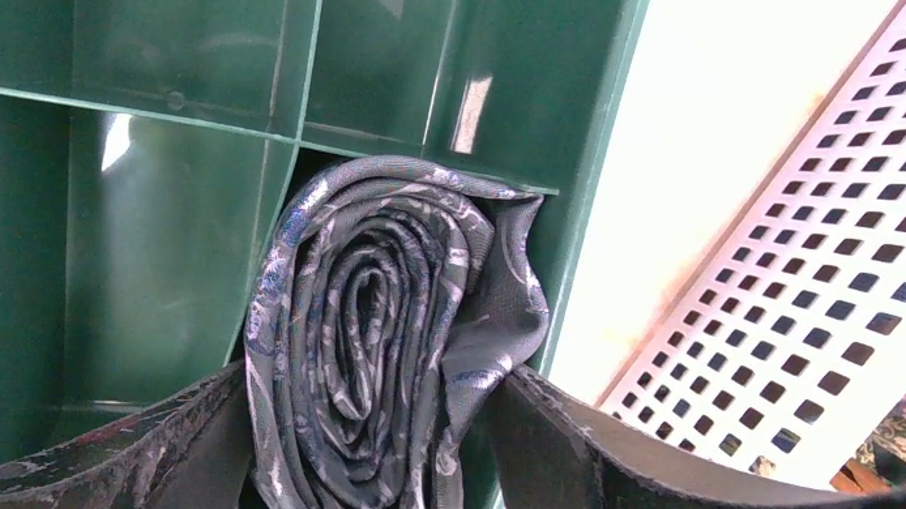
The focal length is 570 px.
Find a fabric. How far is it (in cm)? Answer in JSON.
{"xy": [397, 317], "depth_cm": 13.1}
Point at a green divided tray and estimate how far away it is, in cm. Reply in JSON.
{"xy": [239, 67], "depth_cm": 17.2}
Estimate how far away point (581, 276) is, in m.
0.23
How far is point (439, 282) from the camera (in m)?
0.13
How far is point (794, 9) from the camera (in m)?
0.21
